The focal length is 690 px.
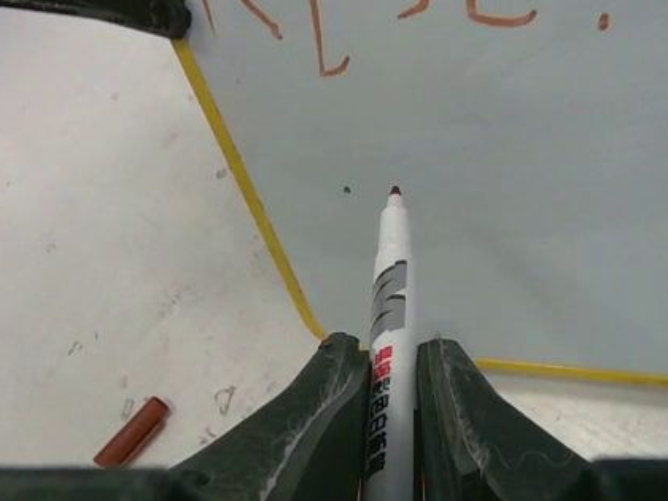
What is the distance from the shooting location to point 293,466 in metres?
0.077

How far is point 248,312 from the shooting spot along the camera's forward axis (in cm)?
36.7

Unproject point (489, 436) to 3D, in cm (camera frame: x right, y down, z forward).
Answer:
(2.0, 2.3, 8.5)

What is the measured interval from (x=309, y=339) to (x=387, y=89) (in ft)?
0.532

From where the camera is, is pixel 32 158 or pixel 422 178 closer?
pixel 422 178

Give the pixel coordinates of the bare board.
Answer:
(629, 204)

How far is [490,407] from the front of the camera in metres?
0.096

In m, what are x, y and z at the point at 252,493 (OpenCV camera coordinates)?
(-0.008, 0.024, 0.069)

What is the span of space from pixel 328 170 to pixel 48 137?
1.144 feet

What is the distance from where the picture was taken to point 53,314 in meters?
0.433

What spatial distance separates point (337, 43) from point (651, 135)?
0.311ft

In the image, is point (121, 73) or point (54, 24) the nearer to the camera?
point (121, 73)

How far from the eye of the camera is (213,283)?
1.269ft

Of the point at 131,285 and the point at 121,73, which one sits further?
the point at 121,73

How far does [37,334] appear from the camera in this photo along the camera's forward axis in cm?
43.0

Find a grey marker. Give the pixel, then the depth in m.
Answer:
(390, 283), 0.157 m

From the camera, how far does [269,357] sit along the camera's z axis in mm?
348

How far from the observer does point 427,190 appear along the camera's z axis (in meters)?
0.231

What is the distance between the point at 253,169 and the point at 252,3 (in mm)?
63
